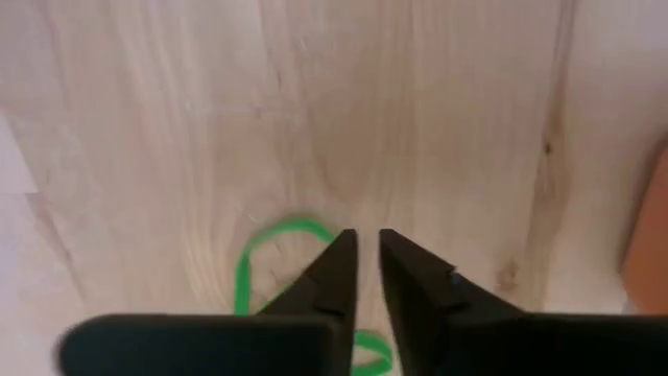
[request] How far does the camera sit from the spot at pixel (382,116)?
1. 0.05 m
2. 0.11 m
3. 0.25 m
4. 0.02 m
[reply] 2
[request] Determine whether the spot at pixel (42,196) is positioned at a distance of less than 0.18 m from the camera.
1. No
2. Yes
[reply] 2
[request] How far is the spot at pixel (412,169) from where the picture was taken?
1. 0.42 m
2. 0.18 m
3. 0.12 m
4. 0.28 m
[reply] 3
[request] depth from camera for the spot at pixel (394,62)
1. 0.19 m
2. 0.11 m
[reply] 2
